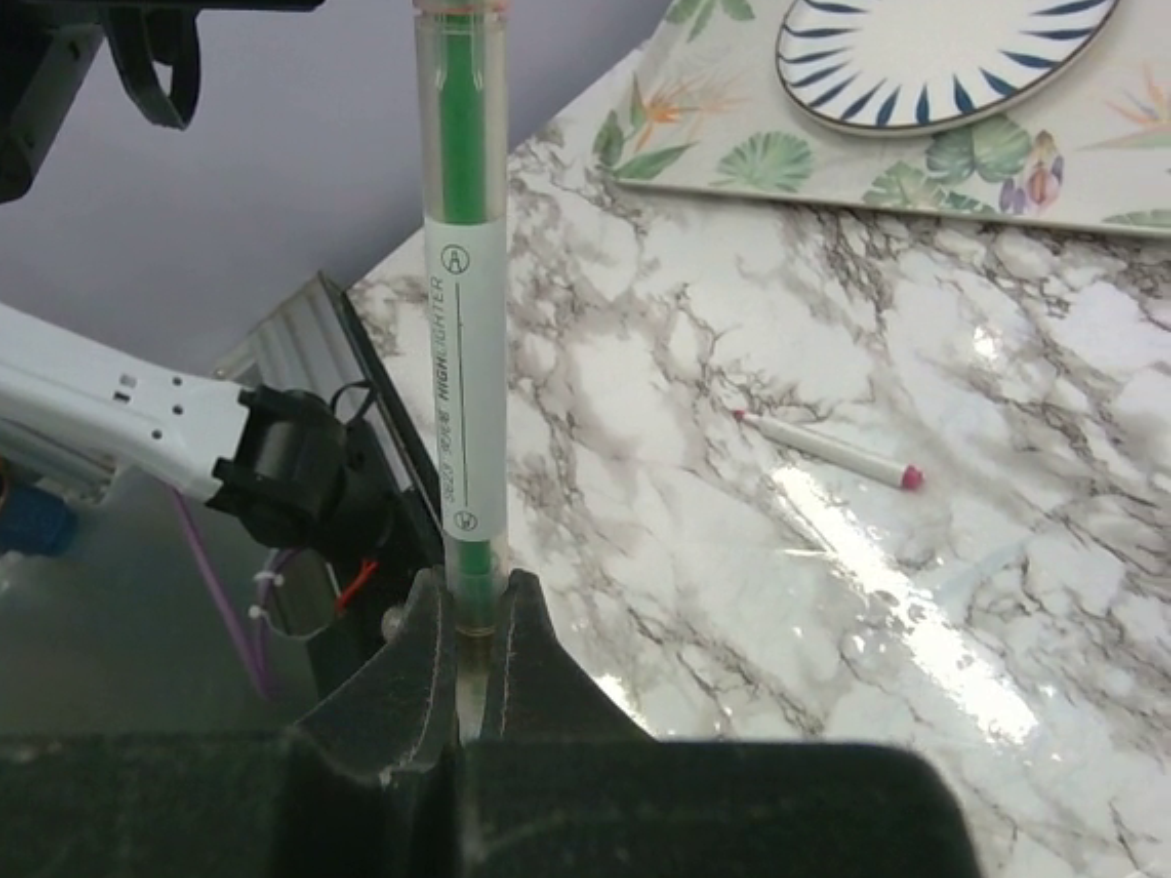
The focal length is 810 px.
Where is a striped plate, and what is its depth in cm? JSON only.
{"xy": [876, 60], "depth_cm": 53.6}
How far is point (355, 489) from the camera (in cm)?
53.5
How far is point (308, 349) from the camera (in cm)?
72.7
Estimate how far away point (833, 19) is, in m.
0.565
